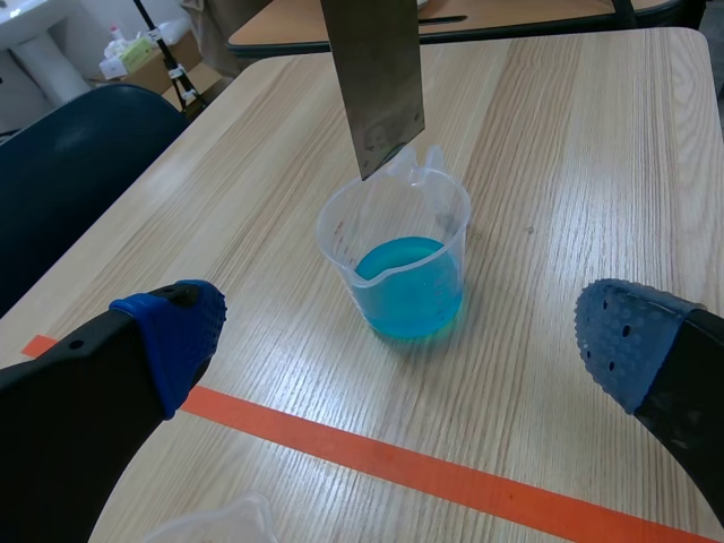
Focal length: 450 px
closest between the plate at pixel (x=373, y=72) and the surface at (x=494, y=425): The plate at pixel (x=373, y=72).
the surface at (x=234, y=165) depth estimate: 0.515 m.
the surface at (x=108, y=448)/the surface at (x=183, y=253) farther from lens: The surface at (x=183, y=253).
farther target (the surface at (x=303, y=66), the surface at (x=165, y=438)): The surface at (x=303, y=66).
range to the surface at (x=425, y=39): 0.612 m.
